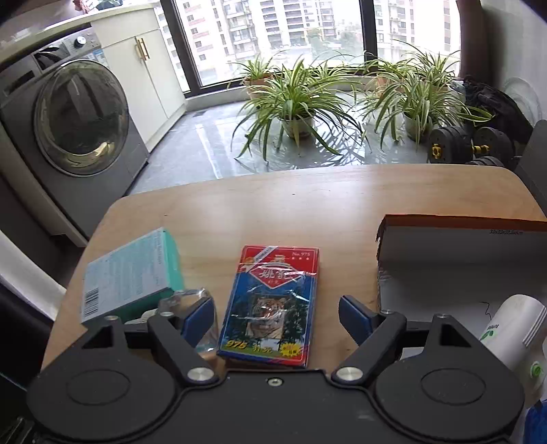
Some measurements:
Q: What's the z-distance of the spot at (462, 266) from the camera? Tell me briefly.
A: 159 mm from the camera.
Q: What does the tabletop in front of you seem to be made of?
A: Wood
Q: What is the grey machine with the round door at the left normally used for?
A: Washing or drying clothes
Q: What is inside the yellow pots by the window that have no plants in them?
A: The pots by the window do hold plants, with long green leaves.
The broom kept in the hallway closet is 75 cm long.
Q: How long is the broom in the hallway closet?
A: The broom in the hallway closet is 75 cm long.
